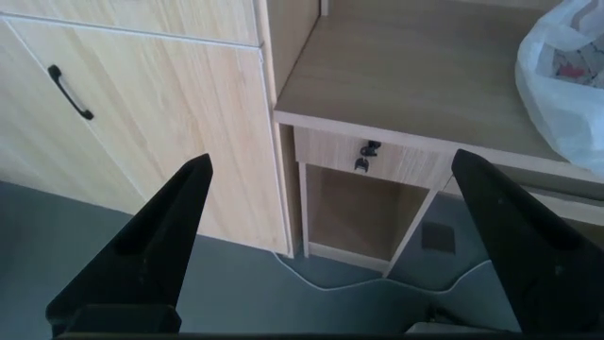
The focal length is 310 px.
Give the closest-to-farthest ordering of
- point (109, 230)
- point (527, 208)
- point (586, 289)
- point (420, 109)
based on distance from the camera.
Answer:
point (586, 289) < point (527, 208) < point (420, 109) < point (109, 230)

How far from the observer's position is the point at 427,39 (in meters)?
0.620

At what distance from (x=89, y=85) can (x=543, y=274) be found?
0.679 meters

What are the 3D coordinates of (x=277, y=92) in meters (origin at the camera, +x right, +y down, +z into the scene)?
(-0.039, -0.132, 0.506)

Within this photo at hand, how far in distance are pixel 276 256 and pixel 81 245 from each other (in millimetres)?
685

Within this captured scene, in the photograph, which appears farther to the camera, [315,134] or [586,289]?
[315,134]

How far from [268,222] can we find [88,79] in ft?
1.583

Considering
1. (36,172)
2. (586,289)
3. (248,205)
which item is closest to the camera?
(586,289)

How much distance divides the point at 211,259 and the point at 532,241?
1062 millimetres

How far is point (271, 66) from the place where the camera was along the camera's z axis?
455 mm

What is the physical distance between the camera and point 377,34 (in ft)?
2.065

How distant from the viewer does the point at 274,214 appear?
2.521 ft

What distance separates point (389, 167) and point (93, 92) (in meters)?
0.552

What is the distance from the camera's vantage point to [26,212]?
115.9 cm

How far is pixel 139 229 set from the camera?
0.090 meters

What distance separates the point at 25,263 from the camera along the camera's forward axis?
1.046 m

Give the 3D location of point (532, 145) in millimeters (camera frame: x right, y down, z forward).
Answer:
(333, -40, 452)

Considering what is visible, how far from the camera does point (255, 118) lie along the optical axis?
1.711 ft

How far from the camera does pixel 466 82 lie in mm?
539

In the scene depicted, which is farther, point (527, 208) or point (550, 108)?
point (550, 108)

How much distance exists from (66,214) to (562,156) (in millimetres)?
1433

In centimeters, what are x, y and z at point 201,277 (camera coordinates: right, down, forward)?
(-32.6, 33.5, 101.3)

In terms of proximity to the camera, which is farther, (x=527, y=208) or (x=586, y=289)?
(x=527, y=208)
